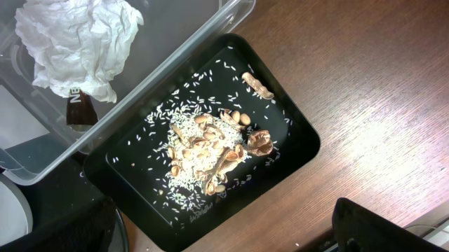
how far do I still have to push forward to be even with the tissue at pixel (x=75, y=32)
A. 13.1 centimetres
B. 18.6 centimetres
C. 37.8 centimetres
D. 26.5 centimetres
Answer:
B
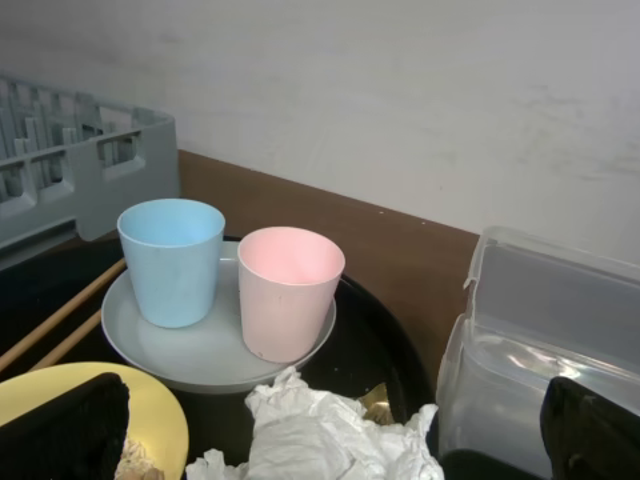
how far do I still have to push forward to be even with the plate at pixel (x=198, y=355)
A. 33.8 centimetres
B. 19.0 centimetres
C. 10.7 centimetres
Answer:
B
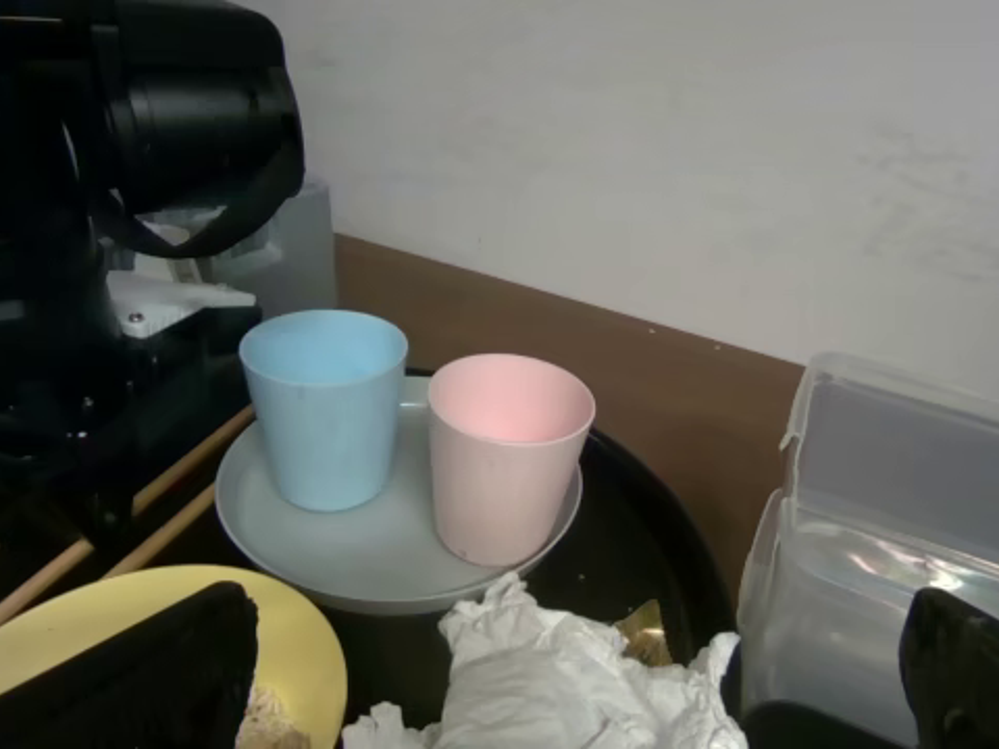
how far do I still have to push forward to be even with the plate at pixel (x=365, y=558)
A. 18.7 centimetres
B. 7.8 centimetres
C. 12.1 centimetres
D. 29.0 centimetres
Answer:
A
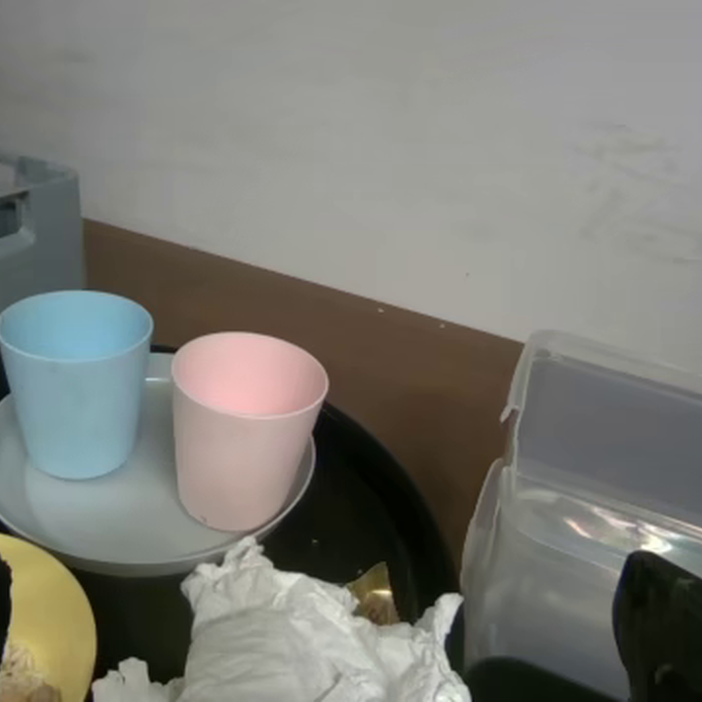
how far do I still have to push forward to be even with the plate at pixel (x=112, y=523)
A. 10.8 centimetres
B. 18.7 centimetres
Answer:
B
